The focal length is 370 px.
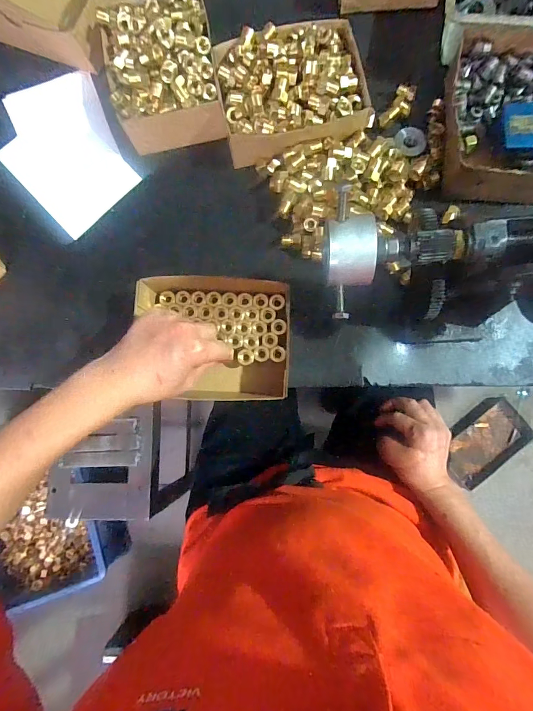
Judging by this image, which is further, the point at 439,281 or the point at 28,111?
the point at 28,111

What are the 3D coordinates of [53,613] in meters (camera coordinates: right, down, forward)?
(-0.546, 0.659, 0.939)

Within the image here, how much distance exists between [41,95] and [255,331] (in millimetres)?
420

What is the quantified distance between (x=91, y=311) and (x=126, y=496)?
35.0 centimetres

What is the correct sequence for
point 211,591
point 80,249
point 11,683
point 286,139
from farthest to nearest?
point 80,249 → point 286,139 → point 211,591 → point 11,683

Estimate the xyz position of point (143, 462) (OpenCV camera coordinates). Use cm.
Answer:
(-21.1, 18.4, 63.0)

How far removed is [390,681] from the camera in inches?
7.16

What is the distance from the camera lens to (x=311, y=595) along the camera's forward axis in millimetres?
249

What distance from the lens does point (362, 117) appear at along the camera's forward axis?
407 mm

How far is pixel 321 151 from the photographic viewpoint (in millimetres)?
410

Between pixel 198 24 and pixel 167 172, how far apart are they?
0.158 m

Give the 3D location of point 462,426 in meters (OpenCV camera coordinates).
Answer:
(0.513, 0.185, 0.960)

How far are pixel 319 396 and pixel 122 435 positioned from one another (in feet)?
1.135

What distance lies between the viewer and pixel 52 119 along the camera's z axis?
468 mm

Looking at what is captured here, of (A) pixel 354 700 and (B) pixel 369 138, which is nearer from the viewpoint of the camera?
(A) pixel 354 700

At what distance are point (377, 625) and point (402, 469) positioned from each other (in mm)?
260

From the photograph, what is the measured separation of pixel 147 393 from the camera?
12.38 inches

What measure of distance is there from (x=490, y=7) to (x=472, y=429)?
0.843 metres

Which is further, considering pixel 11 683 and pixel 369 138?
pixel 369 138

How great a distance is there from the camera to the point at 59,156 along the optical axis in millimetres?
459

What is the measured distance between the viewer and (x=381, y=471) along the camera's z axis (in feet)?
1.776

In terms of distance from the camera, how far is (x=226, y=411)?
21.68 inches

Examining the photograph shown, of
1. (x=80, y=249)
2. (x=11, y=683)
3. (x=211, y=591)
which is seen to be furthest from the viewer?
(x=80, y=249)
